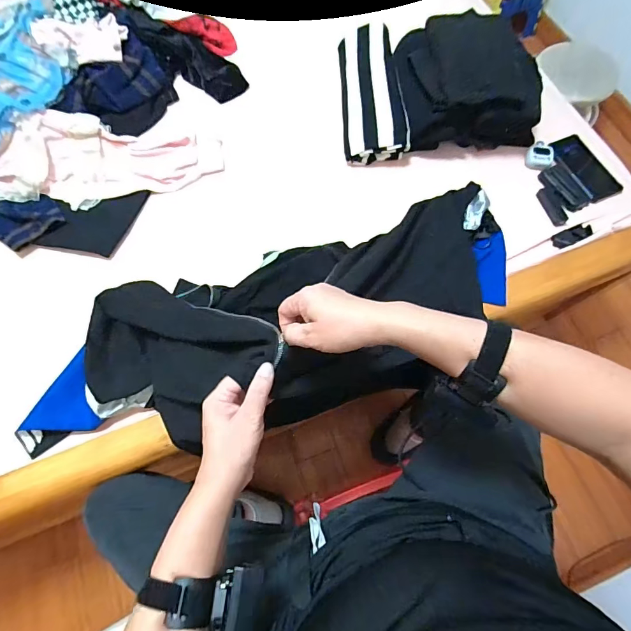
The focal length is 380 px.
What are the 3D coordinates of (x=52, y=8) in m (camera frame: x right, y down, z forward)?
(-0.588, -0.687, 0.853)

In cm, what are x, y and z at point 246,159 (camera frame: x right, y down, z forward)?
(-15.2, -34.5, 84.4)

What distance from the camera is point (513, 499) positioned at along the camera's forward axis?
0.481 m

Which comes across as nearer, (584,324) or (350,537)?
(350,537)

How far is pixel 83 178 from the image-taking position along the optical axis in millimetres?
804

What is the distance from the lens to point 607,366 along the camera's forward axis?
0.319 metres

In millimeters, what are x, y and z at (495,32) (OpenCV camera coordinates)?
(357, -562, 755)

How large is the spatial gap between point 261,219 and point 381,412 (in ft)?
2.049

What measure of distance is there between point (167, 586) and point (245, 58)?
1.074 metres

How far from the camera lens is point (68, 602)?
3.131 ft

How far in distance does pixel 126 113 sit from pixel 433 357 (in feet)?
2.830

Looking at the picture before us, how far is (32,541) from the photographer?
1007 millimetres

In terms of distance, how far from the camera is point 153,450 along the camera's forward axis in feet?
2.008

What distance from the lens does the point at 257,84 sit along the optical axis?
0.923m

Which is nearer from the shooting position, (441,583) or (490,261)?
(441,583)

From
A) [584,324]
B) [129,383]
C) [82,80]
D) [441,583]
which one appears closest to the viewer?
[441,583]

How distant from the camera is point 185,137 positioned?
83.8 cm

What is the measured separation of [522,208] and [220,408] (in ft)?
2.423

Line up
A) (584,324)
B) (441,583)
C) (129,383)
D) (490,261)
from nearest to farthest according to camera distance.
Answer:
(441,583), (129,383), (490,261), (584,324)

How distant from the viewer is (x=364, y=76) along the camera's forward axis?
83.9cm

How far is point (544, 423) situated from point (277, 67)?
38.56 inches

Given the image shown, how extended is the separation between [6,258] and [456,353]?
2.860ft

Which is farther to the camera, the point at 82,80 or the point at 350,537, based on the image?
the point at 82,80
